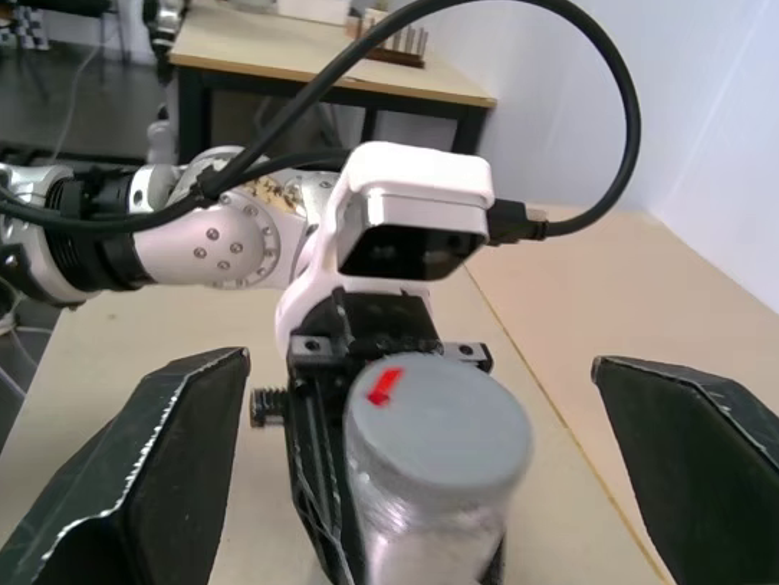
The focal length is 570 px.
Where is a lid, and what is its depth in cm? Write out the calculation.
Position in the image: (439, 427)
Opposite edges: (345, 424), (530, 430)
Apparent size = √((530 - 345)² + (430 - 424)²) = 185 px
True size ≈ 4.4 cm
Distance from the camera = focal length × true size / apparent size = 570 × 4.4 / 185 = 13.6 cm
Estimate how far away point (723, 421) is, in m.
0.070
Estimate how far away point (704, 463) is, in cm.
7.4
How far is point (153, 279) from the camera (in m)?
0.276
